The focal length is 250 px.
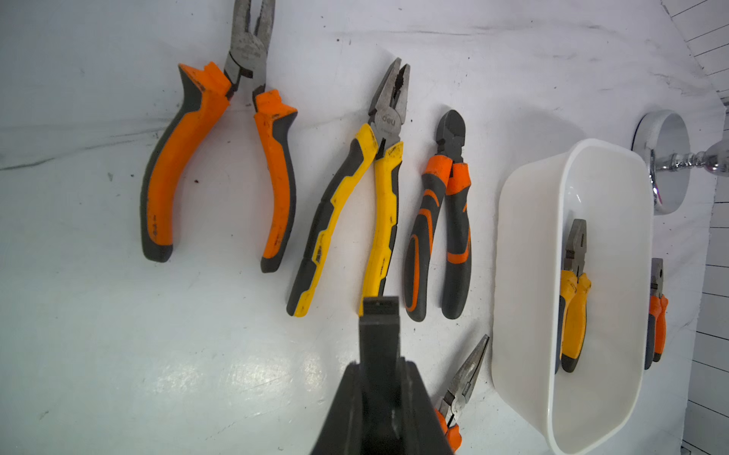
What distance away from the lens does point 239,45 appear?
138mm

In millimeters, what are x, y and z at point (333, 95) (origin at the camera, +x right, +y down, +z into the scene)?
(-29, -84, 172)

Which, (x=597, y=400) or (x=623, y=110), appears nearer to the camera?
(x=597, y=400)

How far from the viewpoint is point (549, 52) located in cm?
27.5

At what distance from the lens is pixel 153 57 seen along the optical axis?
0.130 m

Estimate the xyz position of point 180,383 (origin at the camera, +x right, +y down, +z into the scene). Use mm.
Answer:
(-110, 81, 142)

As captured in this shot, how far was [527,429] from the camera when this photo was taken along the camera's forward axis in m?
0.292

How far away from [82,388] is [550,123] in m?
0.409

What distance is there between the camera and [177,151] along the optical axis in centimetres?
12.6

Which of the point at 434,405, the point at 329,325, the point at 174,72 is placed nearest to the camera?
the point at 174,72

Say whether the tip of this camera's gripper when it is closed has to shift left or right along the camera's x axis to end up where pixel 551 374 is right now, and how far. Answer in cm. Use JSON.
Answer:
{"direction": "right", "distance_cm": 12.7}

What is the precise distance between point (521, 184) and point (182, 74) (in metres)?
0.242

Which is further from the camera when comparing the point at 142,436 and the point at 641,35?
the point at 641,35

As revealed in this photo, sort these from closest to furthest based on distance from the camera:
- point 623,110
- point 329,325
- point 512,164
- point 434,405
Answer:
point 329,325 → point 434,405 → point 512,164 → point 623,110

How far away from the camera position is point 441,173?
19.6 cm

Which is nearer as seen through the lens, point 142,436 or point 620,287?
point 142,436

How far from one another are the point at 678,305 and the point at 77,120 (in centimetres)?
83.6

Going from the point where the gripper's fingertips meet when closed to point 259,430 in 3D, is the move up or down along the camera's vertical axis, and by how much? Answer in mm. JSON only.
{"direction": "down", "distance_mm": 70}

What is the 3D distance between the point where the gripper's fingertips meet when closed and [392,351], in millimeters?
22

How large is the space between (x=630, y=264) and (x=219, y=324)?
14.54 inches

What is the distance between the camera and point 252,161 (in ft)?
0.500

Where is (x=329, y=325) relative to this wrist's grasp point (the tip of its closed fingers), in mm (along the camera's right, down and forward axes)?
(-33, 13, 84)

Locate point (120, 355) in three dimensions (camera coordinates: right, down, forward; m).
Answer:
(-0.131, 0.061, 0.130)

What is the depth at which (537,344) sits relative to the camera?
19.9 cm

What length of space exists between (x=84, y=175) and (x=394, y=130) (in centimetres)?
16.8

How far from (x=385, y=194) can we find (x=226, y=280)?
0.111m

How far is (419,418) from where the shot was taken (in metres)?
0.066
